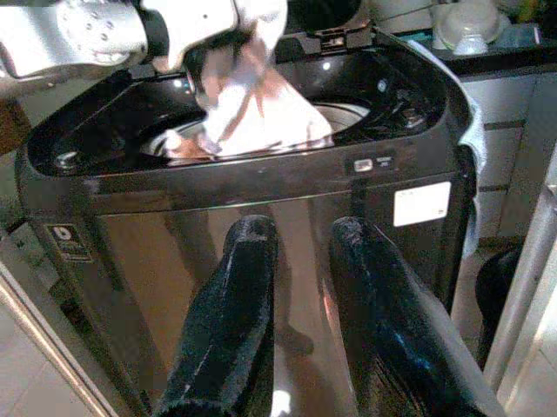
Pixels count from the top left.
How far is the garment at pixel <262, 114> from me, looking through this camera? Answer: 44.6 centimeters
Distance, the garment at pixel <262, 114> to the point at <286, 180>? Answer: 10.7 centimeters
Camera-to-point at <410, 140> range? Answer: 37.4 centimeters
